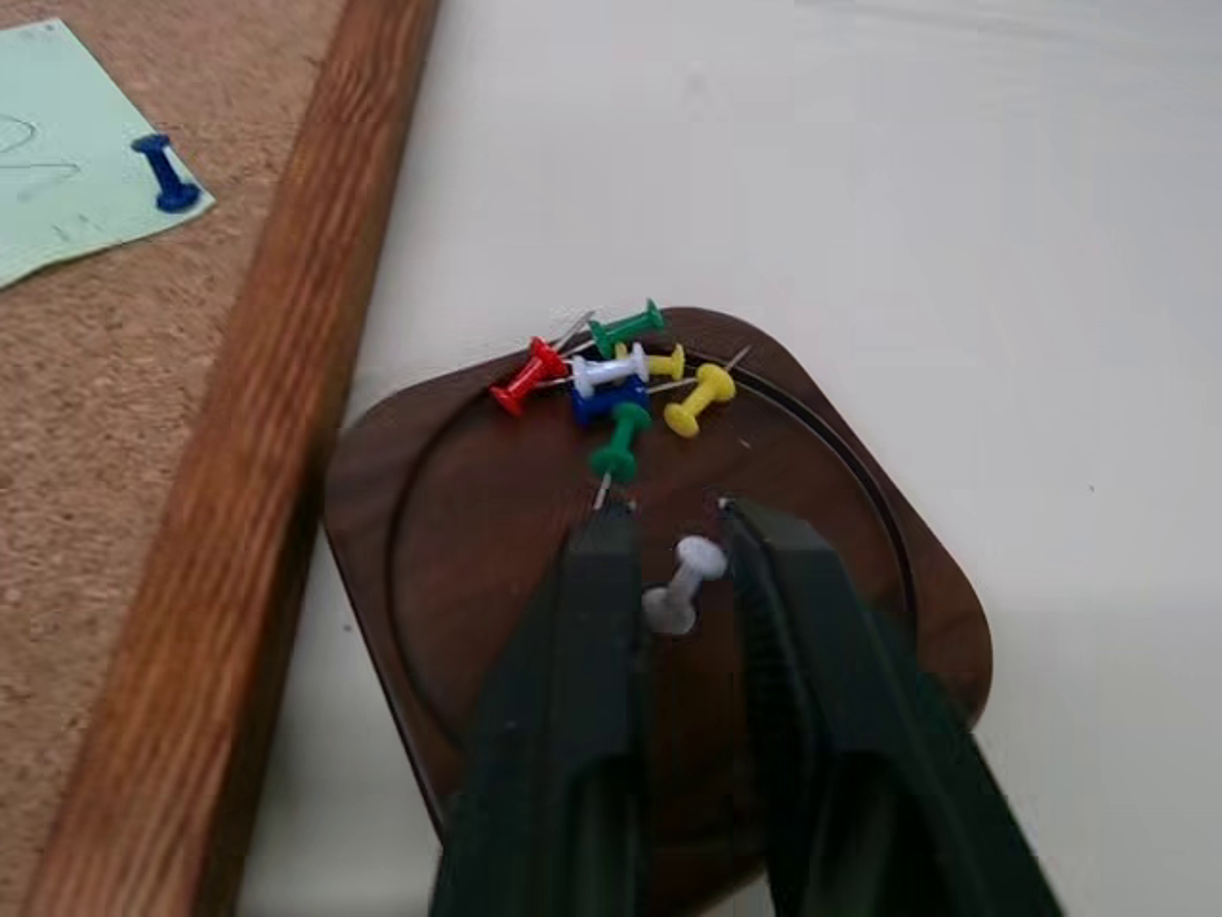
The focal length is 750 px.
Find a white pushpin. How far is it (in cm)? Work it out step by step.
Location: (680, 581)
Opposite edges: (656, 630), (710, 540)
Apparent size = sqrt((710 - 656)^2 + (630 - 540)^2) = 105 px
True size ≈ 1.6 cm
Distance = focal length * true size / apparent size = 750 * 1.6 / 105 = 11.4 cm
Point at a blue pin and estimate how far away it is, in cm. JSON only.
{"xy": [168, 172], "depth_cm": 14.2}
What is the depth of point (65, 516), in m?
0.109
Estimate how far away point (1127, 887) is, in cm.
10.8
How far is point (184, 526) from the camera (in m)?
0.109
